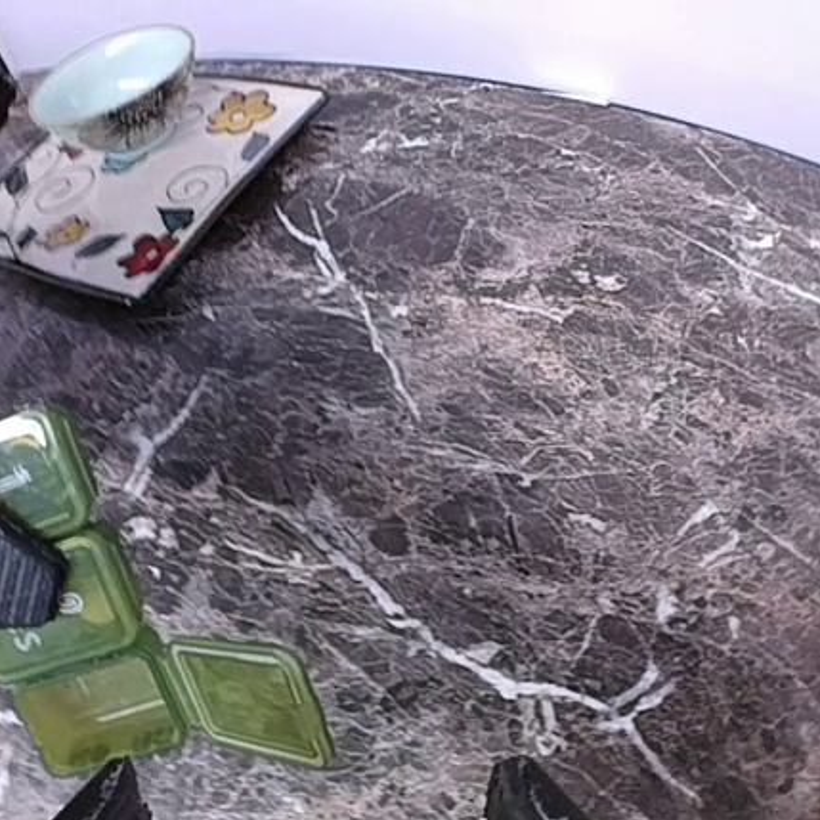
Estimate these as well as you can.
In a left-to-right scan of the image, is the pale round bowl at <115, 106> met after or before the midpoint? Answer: Before
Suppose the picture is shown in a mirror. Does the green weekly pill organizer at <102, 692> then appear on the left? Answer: No
